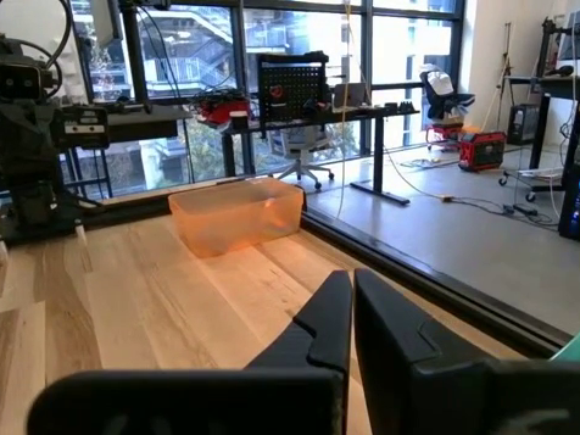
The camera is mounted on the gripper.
Is the point at [378, 165] at a shallower depth than the point at [349, 243]?
no
Is the point at [206, 57] at a shallower depth than the point at [15, 23]?
no
Is the point at [323, 76] at a shallower depth than the point at [241, 54]?
yes
How far from the camera would you say the point at [436, 68] is?
From the viewpoint of this photo, the point at [436, 68] is 4.64 m away.
Taking depth into account, what's the distance between the point at [349, 243] and the point at [323, 76]?
The point at [349, 243] and the point at [323, 76] are 2.20 m apart.
How far are the point at [436, 68] and the point at [206, 57] from each other?
distance from the point at [436, 68] to the point at [206, 57] is roughly 2.77 m
I need the actual distance from the point at [378, 165] to the point at [15, 23], not the on-screen one.
A string stretched from the point at [378, 165] to the point at [15, 23] would measure 2.70 m.
